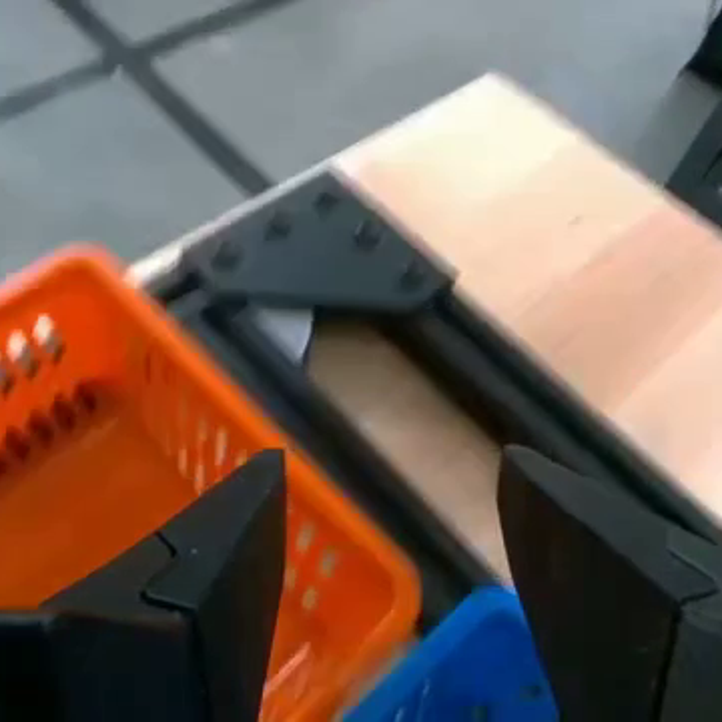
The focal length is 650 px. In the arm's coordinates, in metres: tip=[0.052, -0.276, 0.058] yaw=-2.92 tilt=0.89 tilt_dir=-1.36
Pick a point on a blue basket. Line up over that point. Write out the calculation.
Blue basket: pixel (458, 658)
Spot straight below the gripper: (389, 523)
Error right in the picture ≈ 0.012 m
Error up in the picture ≈ -0.025 m
Picture right, in the arm's axes = (cos(yaw), sin(yaw)) = (cos(-2.92), sin(-2.92)) = (-0.976, -0.220)
Picture up, in the arm's axes = (-sin(yaw), cos(yaw)) = (0.220, -0.976)
Move = error right * picture right + error up * picture up = 0.012 * (-0.976, -0.220) + (-0.025) * (0.220, -0.976) = (-0.017, 0.022) m
Goal = tip + move = (0.052, -0.276) + (-0.017, 0.022) = (0.035, -0.254) m
Distance to move = sqrt((-0.017)^2 + 0.022^2) = 0.028 m
Lined up before moving (within 0.02 m)? 0.028 >= 0.02, so no
